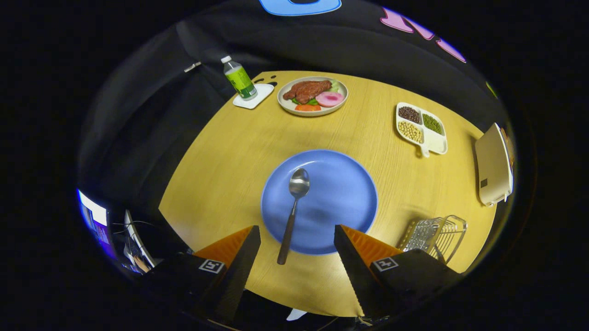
- Give the depth of the surface at (272, 158) relative to the camera. (in cm)
= 32.9
- distance the surface at (289, 280) and the surface at (366, 240)
(in cm)
= 20.4
- how far is it the surface at (278, 190) to the surface at (291, 87)
(in cm)
= 38.3
- the camera and the surface at (291, 87) more than 20 cm apart? True or false?
= true
